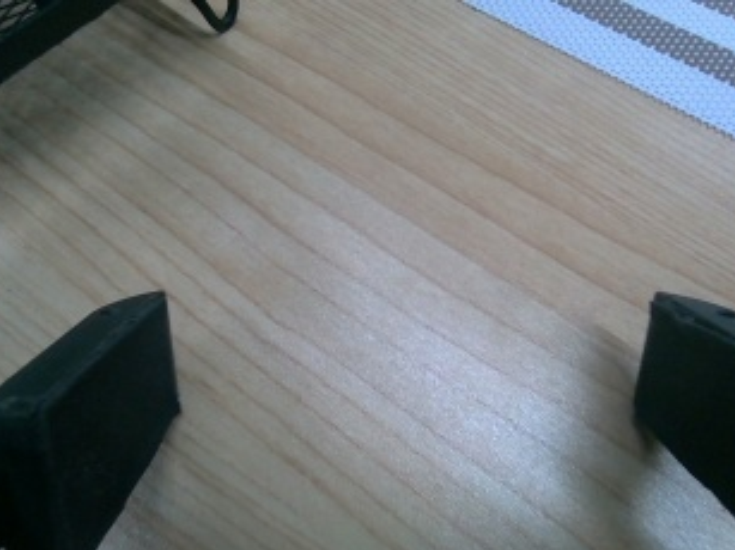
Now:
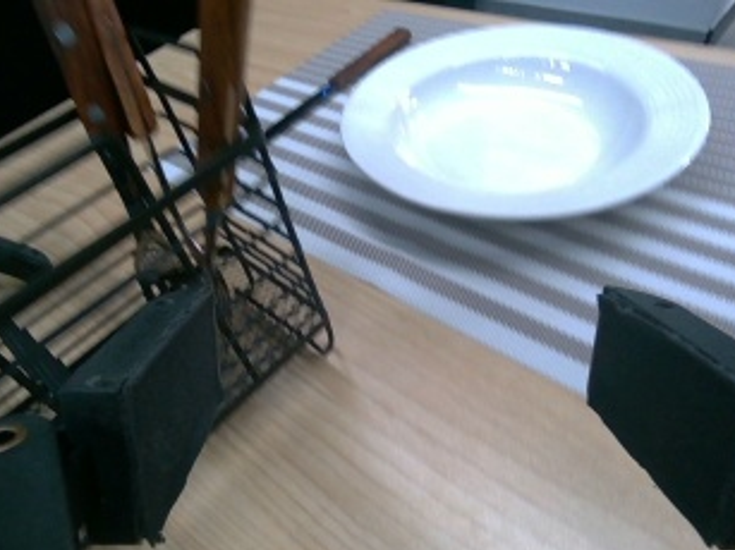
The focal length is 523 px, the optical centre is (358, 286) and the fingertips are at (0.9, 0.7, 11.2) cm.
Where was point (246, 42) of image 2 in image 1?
out of view
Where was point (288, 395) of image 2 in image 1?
[149, 99]
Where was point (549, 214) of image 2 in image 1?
out of view
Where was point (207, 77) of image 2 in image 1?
out of view
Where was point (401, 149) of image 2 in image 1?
out of view
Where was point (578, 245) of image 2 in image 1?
out of view
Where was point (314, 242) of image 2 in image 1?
out of view
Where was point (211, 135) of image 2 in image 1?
out of view
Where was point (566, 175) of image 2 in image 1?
out of view
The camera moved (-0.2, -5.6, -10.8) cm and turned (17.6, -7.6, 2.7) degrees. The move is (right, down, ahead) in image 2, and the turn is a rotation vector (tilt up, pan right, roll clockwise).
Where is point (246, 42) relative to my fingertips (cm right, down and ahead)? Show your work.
In image 1: out of view, so can't triangulate
Estimated depth ≈ 14.0 cm
Right of the camera = (x - centre x) * depth / focal length = (246 - 358) * 14.0 / 523 = -3.0 cm
Down from the camera = (y - centre y) * depth / focal length = (42 - 286) * 14.0 / 523 = -6.5 cm
Offset = (right, down, depth) - fingertips = (-3.0, -6.5, 14.0) - (0.9, 0.7, 11.2) = (-3.9, -7.2, 2.8) cm
Between the fingers? no
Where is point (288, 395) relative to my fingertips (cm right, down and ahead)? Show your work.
In image 1: (149, 99)
Lens distortion: small
With the camera's turn undone = (149, 99) rotated by (-17.6, 7.6, -2.7) degrees = (231, 279)
Parallax in y = 279 - 395 = -116 px
Pixels from centre = 279 - 286 = -7 px
Depth = (focal length * move down - pixels from centre * move ahead) / parallax = (523 * (-5.6) - (-7) * (-10.8)) / (-116) = (-2928.8 - 75.6) / (-116) = -3004.4 / (-116) = 25.9 cm
Right of the camera = (x - centre x) * depth / focal length = (288 - 358) * 25.9 / 523 = -3.5 cm
Down from the camera = (y - centre y) * depth / focal length = (395 - 286) * 25.9 / 523 = 5.4 cm
Offset = (right, down, depth) - fingertips = (-3.5, 5.4, 25.9) - (0.9, 0.7, 11.2) = (-4.4, 4.7, 14.7) cm
Between the fingers? no
